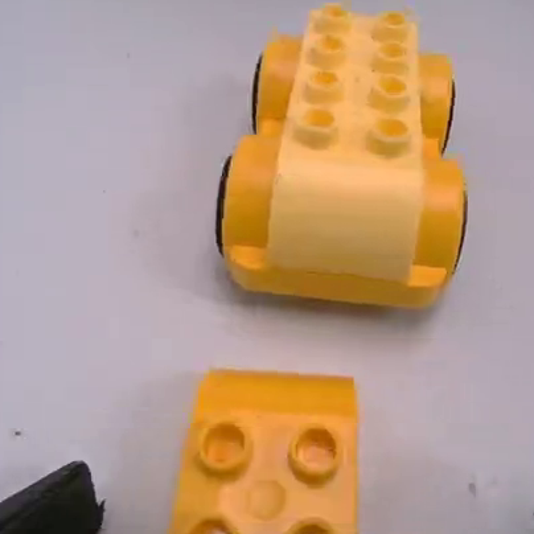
Camera-to-wheeled car located at (x=346, y=217) range? Use cm. A rough figure will do. -> around 11 centimeters
Camera-to-block located at (x=267, y=497) range? Use cm. A rough figure will do. -> around 9 centimeters
The block located at (x=267, y=497) right of the gripper? True or false? -> false
What's the left-right and up-down distance between where the gripper is pointing and the wheeled car located at (x=346, y=217)? Use cm. A rough figure will do. -> 0 centimeters right, 4 centimeters up
